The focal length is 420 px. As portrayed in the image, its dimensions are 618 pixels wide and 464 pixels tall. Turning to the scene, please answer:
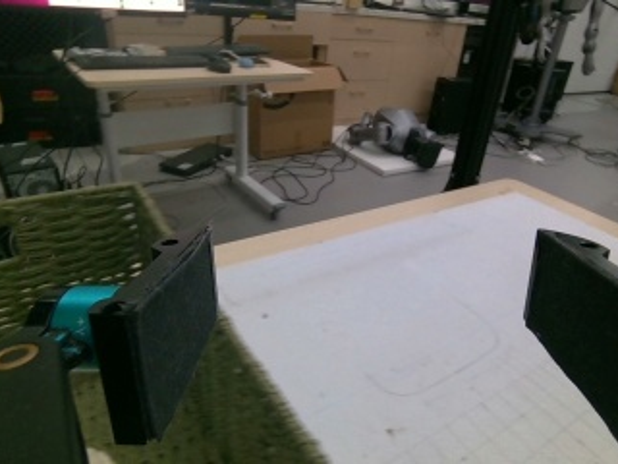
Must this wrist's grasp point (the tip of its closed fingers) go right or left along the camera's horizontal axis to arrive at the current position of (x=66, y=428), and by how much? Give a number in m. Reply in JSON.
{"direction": "left", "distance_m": 0.043}

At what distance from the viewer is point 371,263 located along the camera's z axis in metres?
0.486

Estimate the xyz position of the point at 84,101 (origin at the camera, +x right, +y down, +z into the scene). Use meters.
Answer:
(-1.282, -0.745, 2.451)

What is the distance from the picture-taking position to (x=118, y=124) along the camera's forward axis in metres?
1.750

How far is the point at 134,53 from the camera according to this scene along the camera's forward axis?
60.74 inches

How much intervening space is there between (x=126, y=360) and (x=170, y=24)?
2.280 meters

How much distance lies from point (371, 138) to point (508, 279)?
233.1cm

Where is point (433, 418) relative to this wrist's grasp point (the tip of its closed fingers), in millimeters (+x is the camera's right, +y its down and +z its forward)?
(78, 132, 196)

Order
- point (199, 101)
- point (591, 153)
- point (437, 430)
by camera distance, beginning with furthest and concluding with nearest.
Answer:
1. point (591, 153)
2. point (199, 101)
3. point (437, 430)

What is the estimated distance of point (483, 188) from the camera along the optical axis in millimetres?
719

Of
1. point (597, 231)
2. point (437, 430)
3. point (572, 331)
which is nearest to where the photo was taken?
point (572, 331)

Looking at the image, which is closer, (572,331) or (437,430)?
(572,331)

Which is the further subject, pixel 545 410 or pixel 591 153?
pixel 591 153

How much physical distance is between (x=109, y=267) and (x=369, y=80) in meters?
2.930

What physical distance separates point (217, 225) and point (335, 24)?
65.47 inches

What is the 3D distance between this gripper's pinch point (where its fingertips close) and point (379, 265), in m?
0.378

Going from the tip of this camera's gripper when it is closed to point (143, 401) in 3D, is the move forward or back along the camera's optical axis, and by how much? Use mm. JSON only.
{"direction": "back", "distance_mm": 45}

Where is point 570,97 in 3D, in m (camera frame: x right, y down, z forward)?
(3.092, -1.587, 4.764)

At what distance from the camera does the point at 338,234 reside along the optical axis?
1.775 ft

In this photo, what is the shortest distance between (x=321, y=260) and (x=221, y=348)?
28.1 centimetres

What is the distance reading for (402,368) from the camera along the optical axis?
0.351 meters

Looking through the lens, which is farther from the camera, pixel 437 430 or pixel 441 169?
pixel 441 169

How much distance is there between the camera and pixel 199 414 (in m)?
0.284

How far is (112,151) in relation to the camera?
5.646 ft

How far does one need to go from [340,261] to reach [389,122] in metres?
2.293

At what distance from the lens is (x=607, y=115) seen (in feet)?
14.073

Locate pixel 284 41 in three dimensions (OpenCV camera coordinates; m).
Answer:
(-0.141, -1.138, 2.511)
